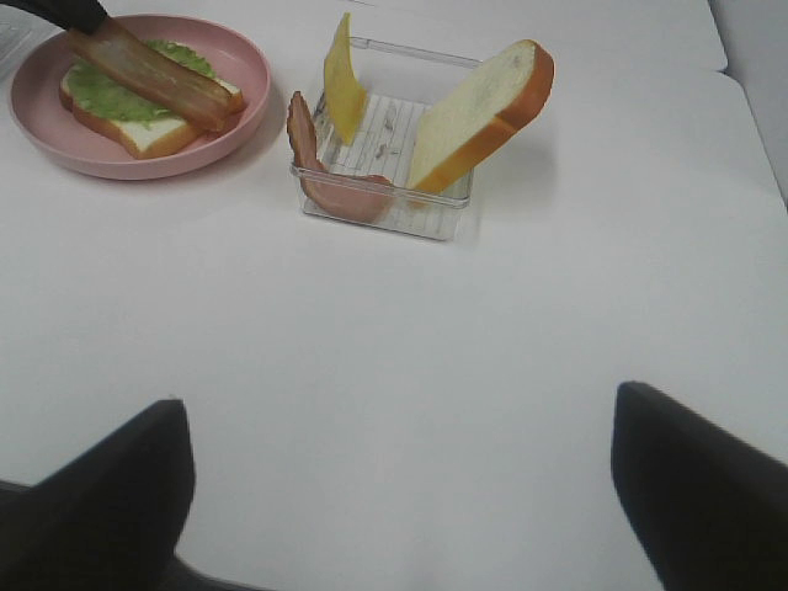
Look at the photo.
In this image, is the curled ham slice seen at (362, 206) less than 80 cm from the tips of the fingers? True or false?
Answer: true
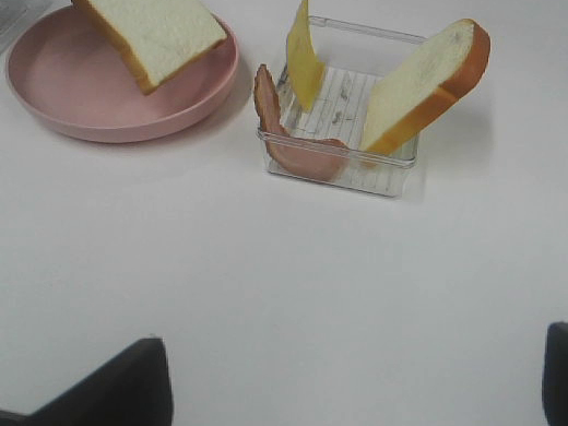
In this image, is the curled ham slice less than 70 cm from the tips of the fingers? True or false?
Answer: true
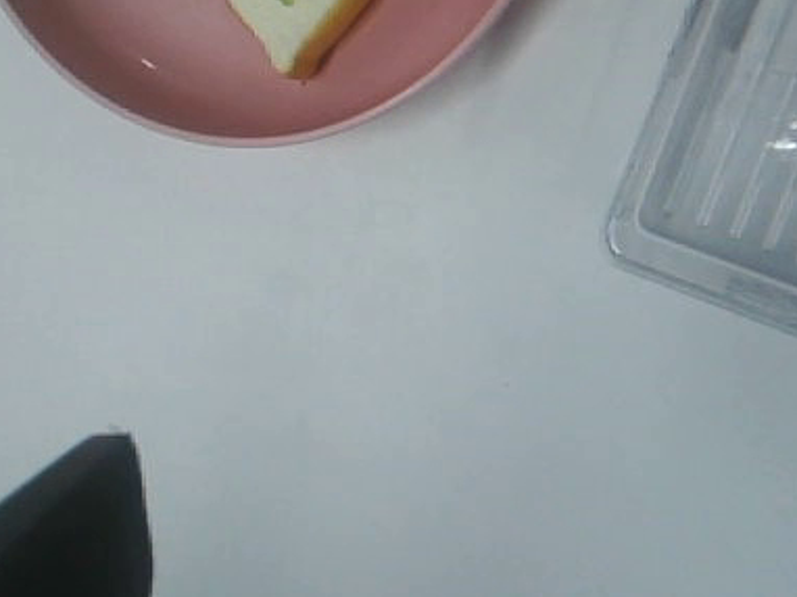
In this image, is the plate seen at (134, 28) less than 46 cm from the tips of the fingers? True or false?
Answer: true
